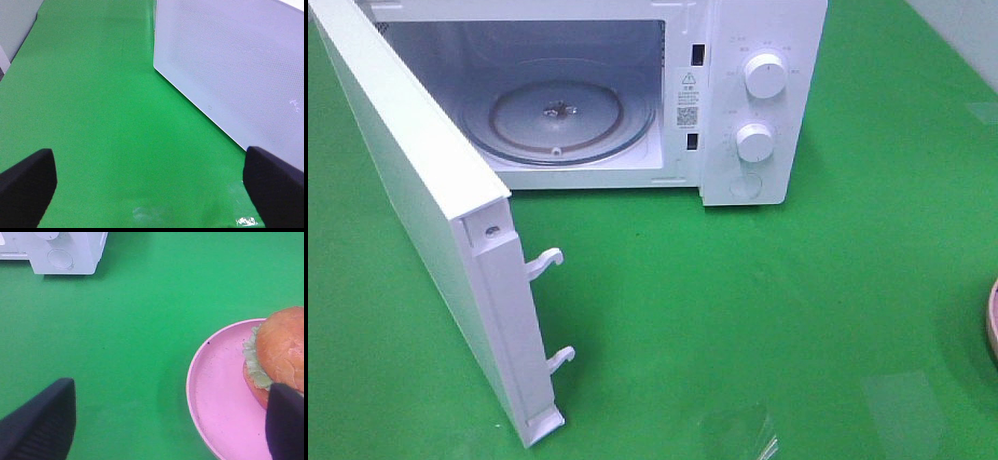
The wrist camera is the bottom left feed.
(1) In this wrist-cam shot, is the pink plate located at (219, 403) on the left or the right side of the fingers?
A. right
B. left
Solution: A. right
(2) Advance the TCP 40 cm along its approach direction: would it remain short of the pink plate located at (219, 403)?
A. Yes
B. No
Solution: B. No
